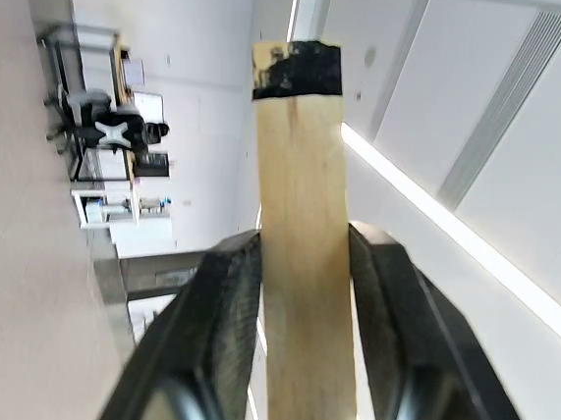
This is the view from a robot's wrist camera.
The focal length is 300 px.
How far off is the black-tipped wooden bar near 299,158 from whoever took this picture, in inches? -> The depth is 3.5 in.
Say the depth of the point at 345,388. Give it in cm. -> The point at 345,388 sits about 8.6 cm away.
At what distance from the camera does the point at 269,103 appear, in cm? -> I'd estimate 9.1 cm.
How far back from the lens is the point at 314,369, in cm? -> Depth: 8.6 cm.
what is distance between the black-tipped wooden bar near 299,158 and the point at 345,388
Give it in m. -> approx 0.070 m
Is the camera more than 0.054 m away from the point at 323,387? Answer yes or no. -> yes
